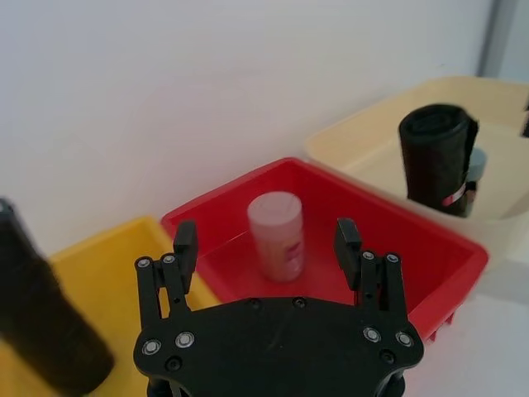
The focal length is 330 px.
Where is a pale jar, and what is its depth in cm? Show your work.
Pixel: (278, 235)
Edges: (252, 238), (303, 235)
Span in the image = sqrt((303 - 252)^2 + (238 - 235)^2) = 51 px
Real span ≈ 4.8 cm
Distance = focal length * real span / span in the image = 330 * 4.8 / 51 = 31.1 cm
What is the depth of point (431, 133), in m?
0.258
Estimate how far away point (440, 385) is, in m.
0.245
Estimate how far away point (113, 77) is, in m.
0.323
